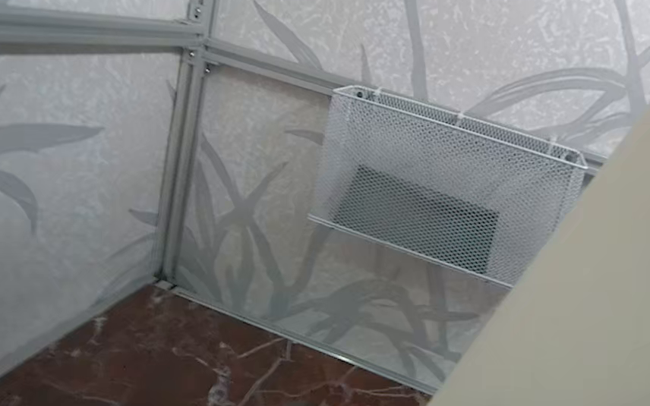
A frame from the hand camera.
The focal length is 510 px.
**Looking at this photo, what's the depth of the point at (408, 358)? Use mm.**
The depth is 873 mm.

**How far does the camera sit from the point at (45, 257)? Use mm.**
Roughly 751 mm from the viewpoint.

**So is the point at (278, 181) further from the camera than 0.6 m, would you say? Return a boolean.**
True

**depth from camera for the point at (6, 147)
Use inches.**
About 25.3 in from the camera.

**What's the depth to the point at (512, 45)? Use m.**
The camera is 0.691 m from the point at (512, 45).

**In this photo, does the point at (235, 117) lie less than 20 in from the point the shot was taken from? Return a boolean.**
False

